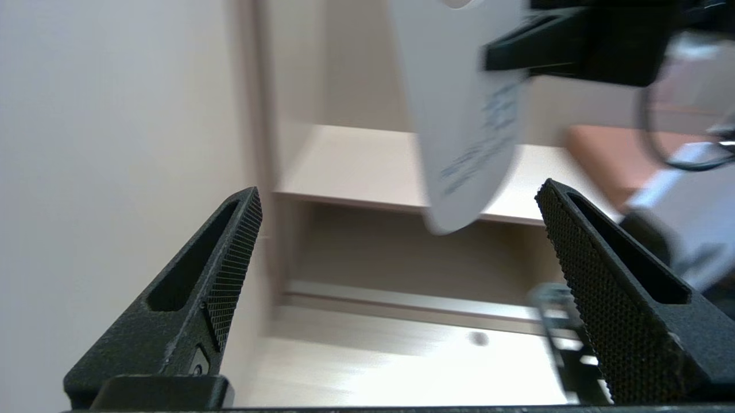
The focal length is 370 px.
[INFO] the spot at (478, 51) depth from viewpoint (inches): 6.8
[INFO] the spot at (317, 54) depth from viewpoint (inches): 42.8
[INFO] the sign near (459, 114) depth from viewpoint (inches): 7.1
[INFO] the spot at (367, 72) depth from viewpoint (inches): 44.9
